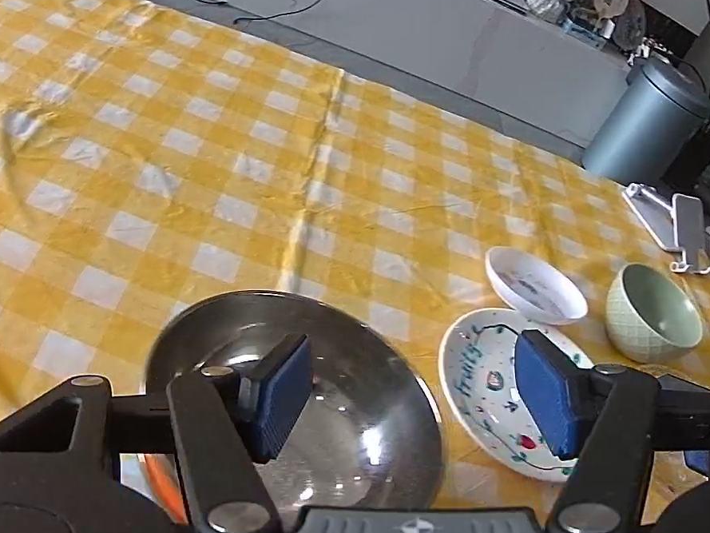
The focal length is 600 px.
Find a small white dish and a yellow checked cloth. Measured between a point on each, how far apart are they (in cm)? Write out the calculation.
Small white dish: pixel (565, 305), depth ≈ 48.5 cm
Yellow checked cloth: pixel (20, 165), depth ≈ 35.3 cm
Difference in the image plane ≈ 41.9 cm
Depth difference = 48.5 - 35.3 = 13.2 cm
Total distance = sqrt(difference in the image plane^2 + depth difference^2) = sqrt(41.9^2 + 13.2^2) = 43.9 cm
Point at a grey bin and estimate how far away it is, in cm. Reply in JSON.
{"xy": [663, 107], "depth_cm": 156.6}
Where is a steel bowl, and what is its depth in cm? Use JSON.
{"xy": [366, 443], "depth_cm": 25.6}
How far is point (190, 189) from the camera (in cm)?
41.7
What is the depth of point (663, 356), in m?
0.455
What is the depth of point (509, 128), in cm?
174.2
